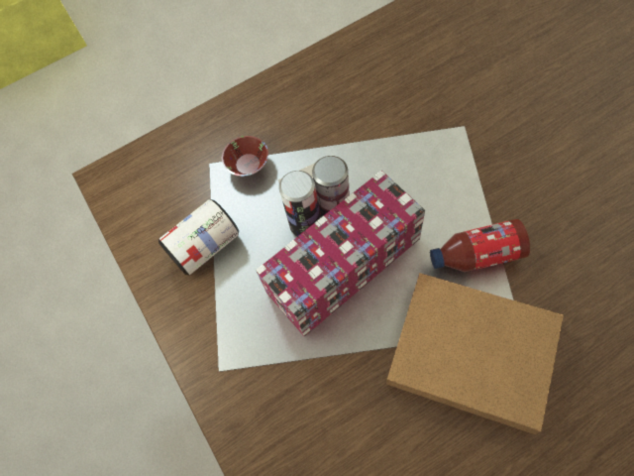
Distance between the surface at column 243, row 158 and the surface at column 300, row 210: 8.6 inches
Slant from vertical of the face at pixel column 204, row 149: 90 deg
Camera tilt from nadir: 26 deg
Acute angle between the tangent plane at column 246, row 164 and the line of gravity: 90 deg
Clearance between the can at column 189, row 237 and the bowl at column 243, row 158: 2.5 inches
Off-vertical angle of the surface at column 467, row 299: 90 deg
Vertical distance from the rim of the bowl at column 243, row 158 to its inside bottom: 1.0 inches
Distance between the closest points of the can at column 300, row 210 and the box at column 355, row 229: 1.0 inches
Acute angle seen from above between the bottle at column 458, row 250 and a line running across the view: 13 deg
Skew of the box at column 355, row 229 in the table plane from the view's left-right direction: 40 deg
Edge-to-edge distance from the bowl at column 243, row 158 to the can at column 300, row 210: 3.6 inches
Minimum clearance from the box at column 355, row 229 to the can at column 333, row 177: 0.4 inches
